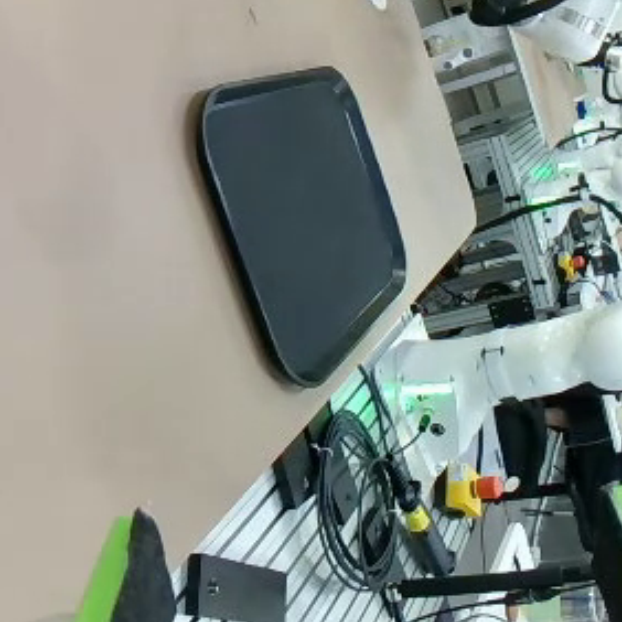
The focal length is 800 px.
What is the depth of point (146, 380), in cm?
50.0
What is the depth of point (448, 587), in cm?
86.4
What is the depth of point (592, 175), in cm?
264.5
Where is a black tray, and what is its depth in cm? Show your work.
Position in the image: (298, 192)
Edge pixels: (260, 80), (352, 347)
Span in the image = √((352 − 260)² + (347 − 80)²) = 282 px
Real span ≈ 26.6 cm
Distance = focal length × real span / span in the image = 800 × 26.6 / 282 = 75.5 cm
